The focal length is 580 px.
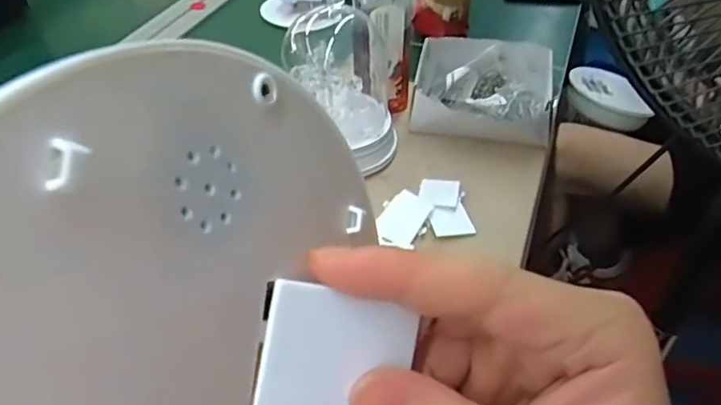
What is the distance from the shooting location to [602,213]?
115.4cm

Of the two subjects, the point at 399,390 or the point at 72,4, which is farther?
the point at 72,4

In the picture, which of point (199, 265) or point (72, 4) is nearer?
point (199, 265)

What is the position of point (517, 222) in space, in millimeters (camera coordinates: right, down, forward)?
(181, 24, 659)

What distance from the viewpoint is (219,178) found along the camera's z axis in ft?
0.42

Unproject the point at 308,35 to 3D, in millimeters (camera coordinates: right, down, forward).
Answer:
(-58, -190, 673)

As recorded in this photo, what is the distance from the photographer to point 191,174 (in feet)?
0.39

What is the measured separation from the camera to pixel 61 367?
0.10 m

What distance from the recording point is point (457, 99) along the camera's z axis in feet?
2.72

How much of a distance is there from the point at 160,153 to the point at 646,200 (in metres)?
1.05

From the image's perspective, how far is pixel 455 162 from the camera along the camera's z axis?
755 mm

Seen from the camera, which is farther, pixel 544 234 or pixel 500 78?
pixel 544 234

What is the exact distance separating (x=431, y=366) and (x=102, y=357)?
0.10 m

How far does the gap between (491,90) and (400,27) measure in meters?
0.18

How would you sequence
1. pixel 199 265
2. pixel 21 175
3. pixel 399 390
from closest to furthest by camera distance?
pixel 21 175
pixel 199 265
pixel 399 390

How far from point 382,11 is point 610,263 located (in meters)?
0.83

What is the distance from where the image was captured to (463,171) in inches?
29.27

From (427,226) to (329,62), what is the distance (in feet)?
0.72

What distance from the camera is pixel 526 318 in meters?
0.15

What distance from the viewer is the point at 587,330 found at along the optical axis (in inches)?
6.25

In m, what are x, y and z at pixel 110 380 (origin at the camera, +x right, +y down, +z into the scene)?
(-0.046, 0.033, 0.109)

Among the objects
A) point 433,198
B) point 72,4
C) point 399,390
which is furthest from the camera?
point 72,4

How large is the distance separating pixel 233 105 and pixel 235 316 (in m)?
0.05
